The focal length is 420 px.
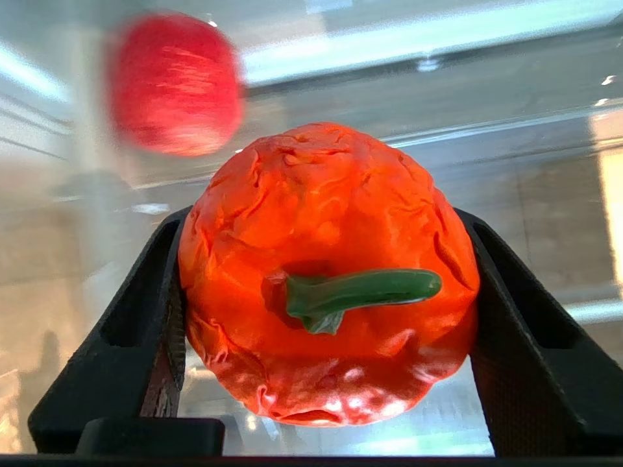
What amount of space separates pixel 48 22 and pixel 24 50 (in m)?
0.028

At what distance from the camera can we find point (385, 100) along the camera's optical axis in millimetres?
330

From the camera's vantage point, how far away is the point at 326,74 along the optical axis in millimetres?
337

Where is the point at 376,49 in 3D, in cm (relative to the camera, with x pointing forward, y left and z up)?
(32.4, -4.9, 14.1)

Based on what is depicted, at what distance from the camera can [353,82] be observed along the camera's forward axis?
1.089 feet

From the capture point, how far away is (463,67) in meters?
0.330

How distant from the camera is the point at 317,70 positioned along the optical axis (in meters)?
0.339

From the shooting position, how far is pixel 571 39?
0.326m

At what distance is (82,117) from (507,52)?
0.341 metres

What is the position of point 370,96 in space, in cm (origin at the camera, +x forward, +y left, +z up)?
(33.1, -4.6, 10.7)

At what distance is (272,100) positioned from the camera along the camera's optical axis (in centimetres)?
33.9

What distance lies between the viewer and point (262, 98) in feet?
1.113

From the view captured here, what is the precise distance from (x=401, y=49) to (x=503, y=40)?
78 mm

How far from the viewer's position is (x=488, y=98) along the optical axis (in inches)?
12.93

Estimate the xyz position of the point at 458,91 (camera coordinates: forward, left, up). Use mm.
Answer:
(330, -113, 109)
